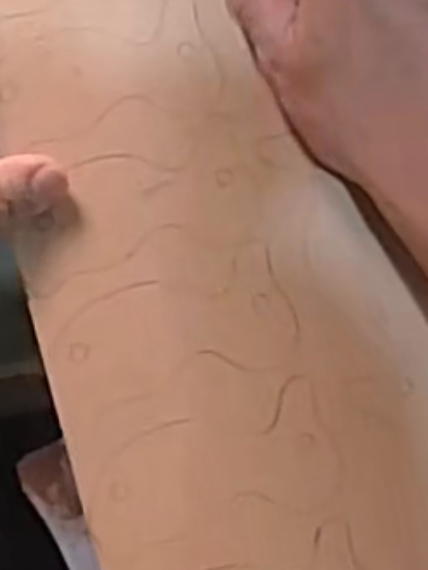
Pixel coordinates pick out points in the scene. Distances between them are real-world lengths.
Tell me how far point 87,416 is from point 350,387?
104 mm

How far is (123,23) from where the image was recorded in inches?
17.42

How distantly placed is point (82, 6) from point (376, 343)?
18.0 centimetres

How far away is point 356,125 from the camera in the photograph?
396 millimetres

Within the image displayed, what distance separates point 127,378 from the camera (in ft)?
1.40

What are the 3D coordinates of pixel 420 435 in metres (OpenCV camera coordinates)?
(0.081, 0.059, 0.429)

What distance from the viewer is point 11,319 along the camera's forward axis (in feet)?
1.44

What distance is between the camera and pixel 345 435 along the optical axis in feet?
1.41

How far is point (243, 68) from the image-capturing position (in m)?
0.44

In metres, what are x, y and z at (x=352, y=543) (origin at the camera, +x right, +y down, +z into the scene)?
(0.054, 0.101, 0.425)

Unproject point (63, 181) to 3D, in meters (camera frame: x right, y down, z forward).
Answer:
(-0.058, -0.040, 0.423)

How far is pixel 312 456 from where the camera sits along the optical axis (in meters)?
0.43

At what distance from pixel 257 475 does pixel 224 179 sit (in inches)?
4.67

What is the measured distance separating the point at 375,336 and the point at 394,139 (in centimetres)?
8.4

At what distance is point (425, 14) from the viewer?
1.291 ft

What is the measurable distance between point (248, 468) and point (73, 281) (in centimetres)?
10.1

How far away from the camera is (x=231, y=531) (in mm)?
424

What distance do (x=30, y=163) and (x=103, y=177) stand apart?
3.1cm
